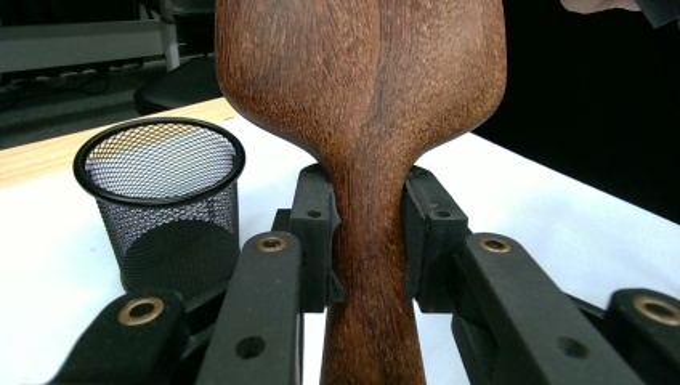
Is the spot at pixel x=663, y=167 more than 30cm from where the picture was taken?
Yes

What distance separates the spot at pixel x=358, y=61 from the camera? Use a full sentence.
From the viewpoint of this photo, the spot at pixel x=358, y=61 is 9.1cm away.

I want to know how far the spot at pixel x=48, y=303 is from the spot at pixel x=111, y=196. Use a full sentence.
Measured in 3D, the distance from the spot at pixel x=48, y=303 to the spot at pixel x=111, y=196 is 11.5cm.

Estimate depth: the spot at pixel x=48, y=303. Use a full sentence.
From the lens, the spot at pixel x=48, y=303 is about 22.2cm away.

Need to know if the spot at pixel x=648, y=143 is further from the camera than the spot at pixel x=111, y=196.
Yes

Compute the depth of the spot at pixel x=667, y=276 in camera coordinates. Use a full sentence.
The distance from the camera to the spot at pixel x=667, y=276 comes out to 34.1cm.

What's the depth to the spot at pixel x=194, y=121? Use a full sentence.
The estimated depth of the spot at pixel x=194, y=121 from the camera is 23.4cm.

